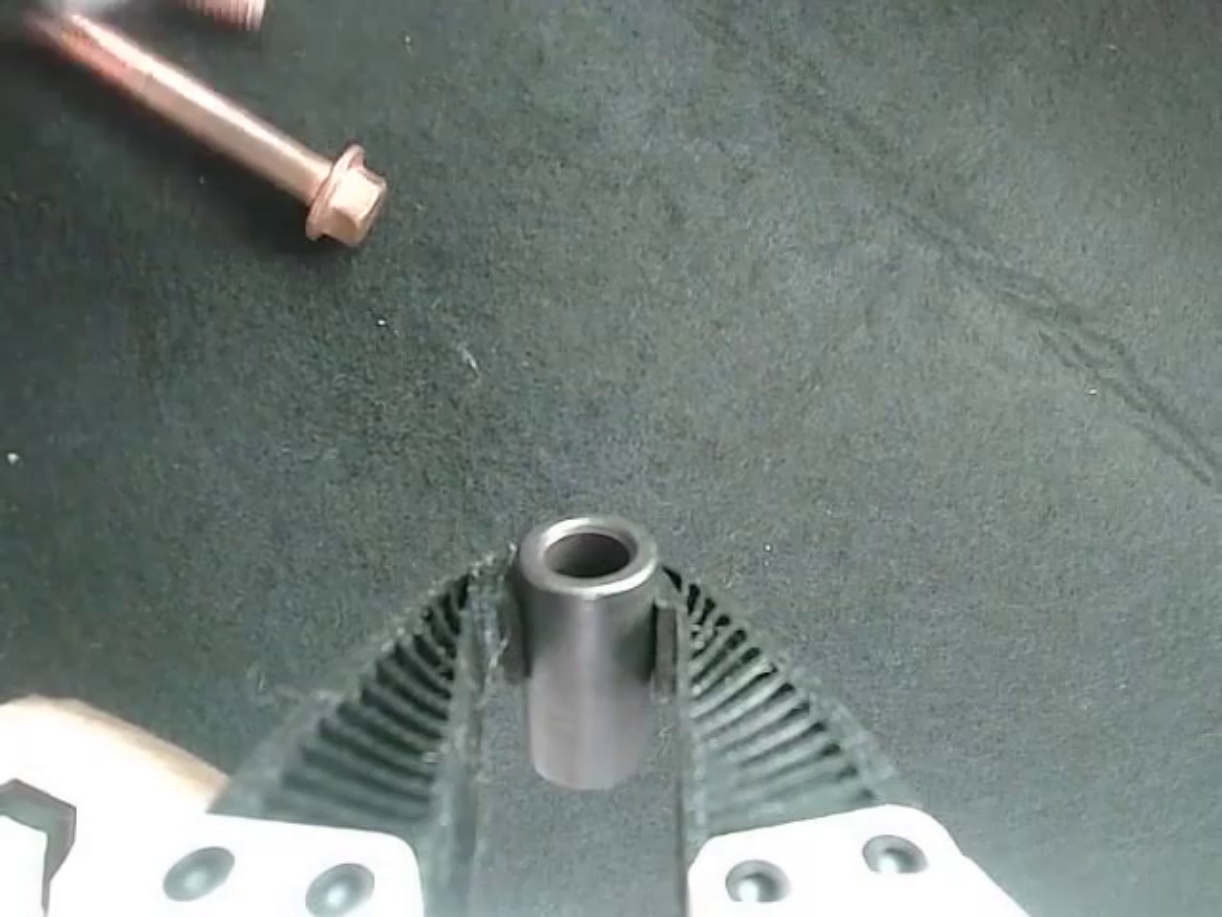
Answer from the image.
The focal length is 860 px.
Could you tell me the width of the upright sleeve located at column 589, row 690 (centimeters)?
1.8
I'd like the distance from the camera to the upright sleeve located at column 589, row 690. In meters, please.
0.121
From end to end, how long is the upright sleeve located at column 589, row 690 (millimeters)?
41
